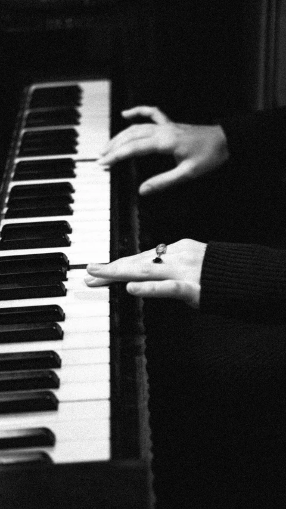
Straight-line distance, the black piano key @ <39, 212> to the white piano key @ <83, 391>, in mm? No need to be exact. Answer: 339 mm.
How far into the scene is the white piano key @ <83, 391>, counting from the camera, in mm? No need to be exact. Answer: 888 mm.
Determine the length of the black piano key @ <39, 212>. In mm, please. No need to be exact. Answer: 88 mm.
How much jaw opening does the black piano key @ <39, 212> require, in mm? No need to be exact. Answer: 13 mm.
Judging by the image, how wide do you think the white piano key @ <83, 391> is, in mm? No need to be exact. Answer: 19 mm.
